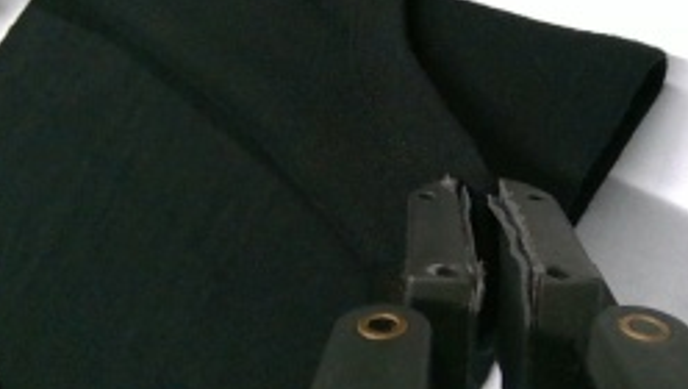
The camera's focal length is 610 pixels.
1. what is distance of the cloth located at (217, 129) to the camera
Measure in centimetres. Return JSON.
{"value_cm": 22.1}
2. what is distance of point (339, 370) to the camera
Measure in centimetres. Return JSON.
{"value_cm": 6.4}
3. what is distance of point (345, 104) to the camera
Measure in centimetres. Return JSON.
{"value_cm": 18.0}
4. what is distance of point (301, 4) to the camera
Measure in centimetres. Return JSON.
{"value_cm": 21.5}
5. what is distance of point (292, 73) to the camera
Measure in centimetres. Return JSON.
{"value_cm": 20.1}
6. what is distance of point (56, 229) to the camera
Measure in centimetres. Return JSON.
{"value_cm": 26.6}
